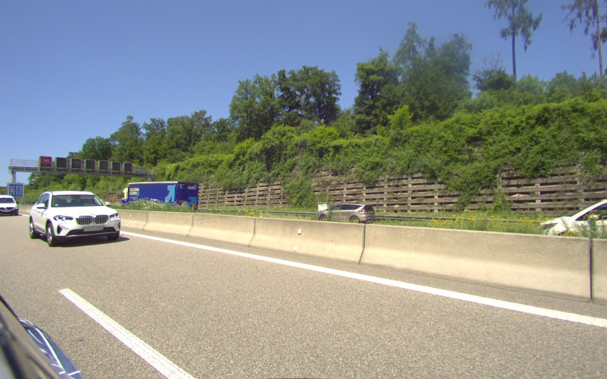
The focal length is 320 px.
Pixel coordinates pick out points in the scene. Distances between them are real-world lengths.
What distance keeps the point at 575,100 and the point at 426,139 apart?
417 inches

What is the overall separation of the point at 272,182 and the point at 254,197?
4022mm

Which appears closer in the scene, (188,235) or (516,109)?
(188,235)

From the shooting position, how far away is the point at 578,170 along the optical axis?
858 inches

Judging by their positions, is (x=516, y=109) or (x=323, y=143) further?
(x=323, y=143)

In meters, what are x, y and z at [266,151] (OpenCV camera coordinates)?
(-4.32, -4.96, 43.00)

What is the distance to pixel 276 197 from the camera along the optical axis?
40950mm

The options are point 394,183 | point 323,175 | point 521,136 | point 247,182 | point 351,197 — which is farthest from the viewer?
point 247,182

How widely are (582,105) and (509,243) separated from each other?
989 inches

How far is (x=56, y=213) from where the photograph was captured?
34.1 ft

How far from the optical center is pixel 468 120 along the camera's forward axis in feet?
89.8

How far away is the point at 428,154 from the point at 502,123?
6085 millimetres

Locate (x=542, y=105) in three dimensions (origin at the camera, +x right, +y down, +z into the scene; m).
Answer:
(18.34, -6.06, 23.77)

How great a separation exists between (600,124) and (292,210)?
26214mm

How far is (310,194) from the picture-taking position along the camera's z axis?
122 feet

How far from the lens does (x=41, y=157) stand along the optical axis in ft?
152

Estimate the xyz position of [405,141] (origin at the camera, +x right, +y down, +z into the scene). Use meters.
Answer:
(10.54, -4.55, 31.17)

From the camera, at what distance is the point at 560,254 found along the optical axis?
4.49 m

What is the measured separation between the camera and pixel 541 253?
4.62 meters

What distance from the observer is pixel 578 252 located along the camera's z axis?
4.32 meters

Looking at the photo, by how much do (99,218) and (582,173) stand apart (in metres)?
28.5

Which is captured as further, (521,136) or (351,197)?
(351,197)

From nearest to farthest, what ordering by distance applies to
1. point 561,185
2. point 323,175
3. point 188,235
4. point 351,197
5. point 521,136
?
point 188,235
point 561,185
point 521,136
point 351,197
point 323,175
